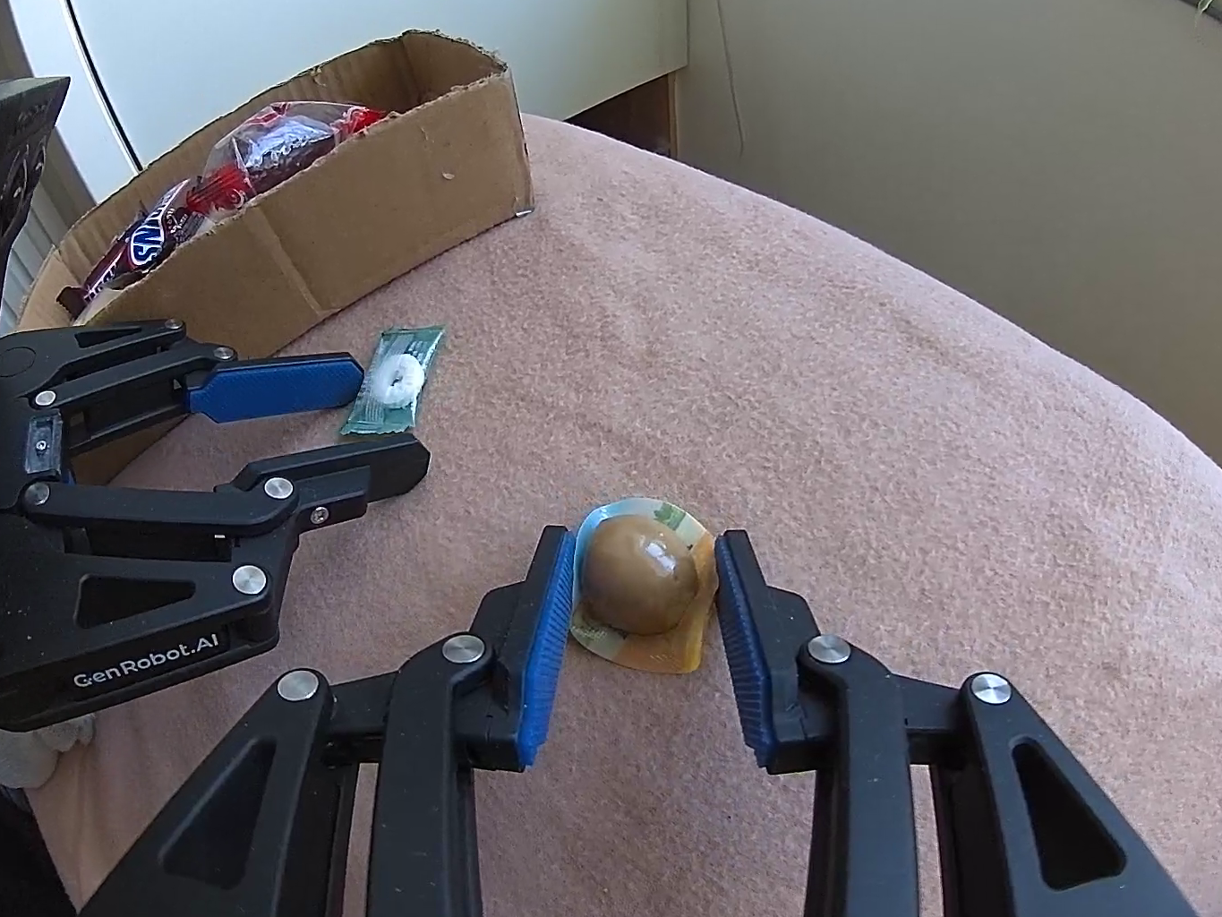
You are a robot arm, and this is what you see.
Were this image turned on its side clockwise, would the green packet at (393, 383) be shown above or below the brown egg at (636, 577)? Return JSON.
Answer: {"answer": "above"}
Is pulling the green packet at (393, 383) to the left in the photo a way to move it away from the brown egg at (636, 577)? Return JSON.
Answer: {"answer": "yes"}
